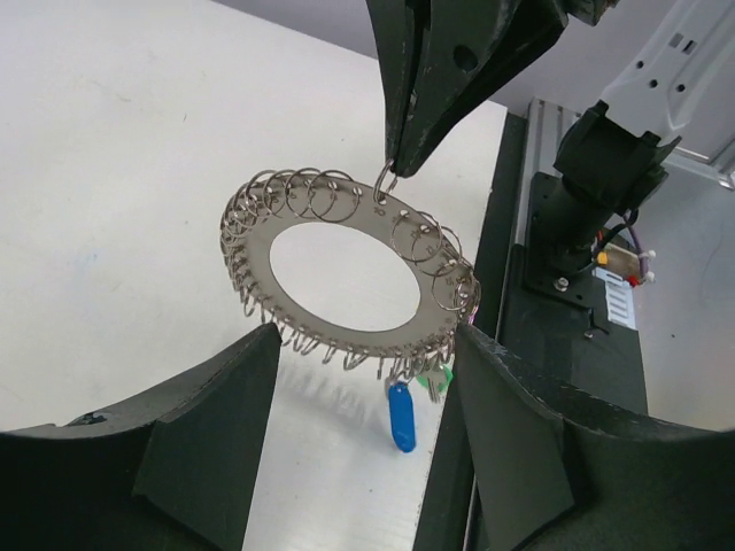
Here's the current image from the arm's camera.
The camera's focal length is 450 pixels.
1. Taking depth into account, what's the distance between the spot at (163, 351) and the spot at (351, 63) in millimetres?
506 mm
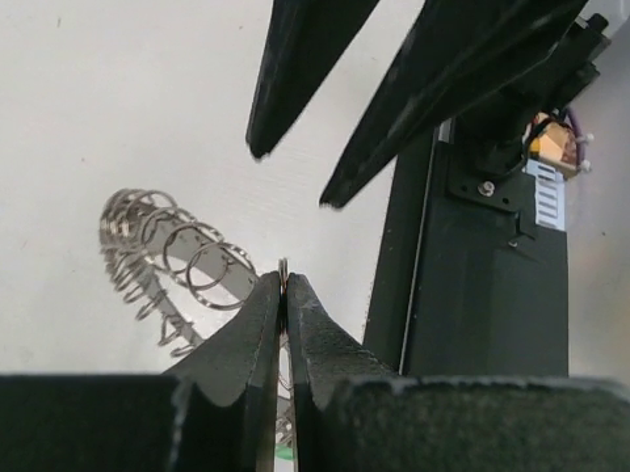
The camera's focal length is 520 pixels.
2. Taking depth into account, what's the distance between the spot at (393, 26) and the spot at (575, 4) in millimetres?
466 mm
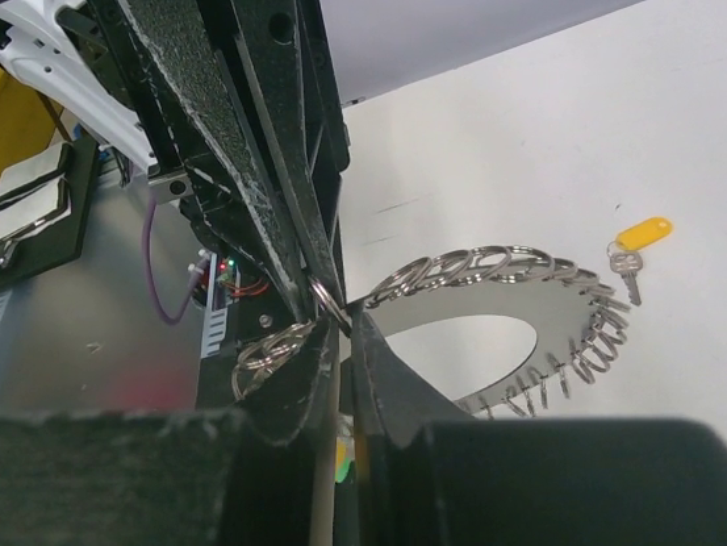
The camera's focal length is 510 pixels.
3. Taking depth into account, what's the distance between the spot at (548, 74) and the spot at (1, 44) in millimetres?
554 mm
